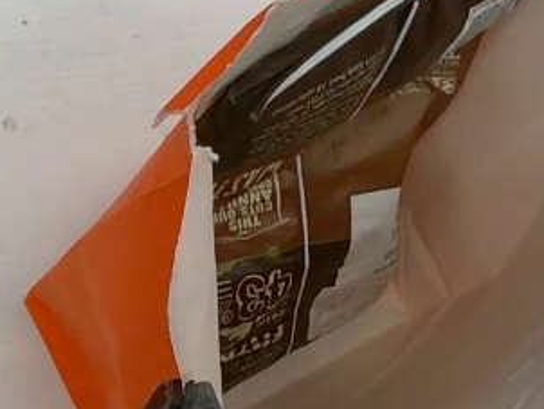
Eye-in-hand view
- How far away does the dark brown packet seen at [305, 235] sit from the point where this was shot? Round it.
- Along the camera's viewing axis, the dark brown packet seen at [305, 235] is 11 inches out.
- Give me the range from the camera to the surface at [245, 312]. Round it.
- Along the camera's viewing axis, the surface at [245, 312] is 11 inches out.
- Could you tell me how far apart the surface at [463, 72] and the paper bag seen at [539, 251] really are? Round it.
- Measured point to point, the surface at [463, 72] and the paper bag seen at [539, 251] are 3 inches apart.
